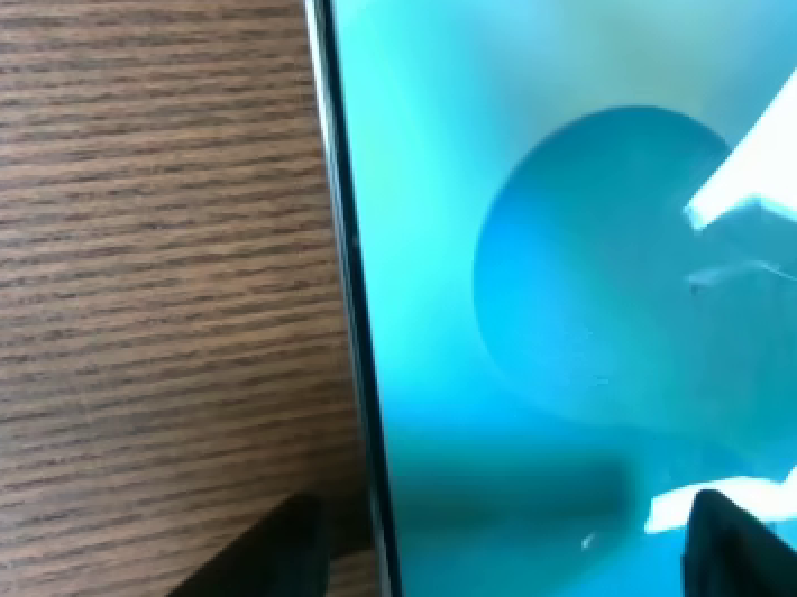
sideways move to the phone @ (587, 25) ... 9 mm to the right
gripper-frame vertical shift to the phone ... 61 mm up
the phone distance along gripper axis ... 15 mm
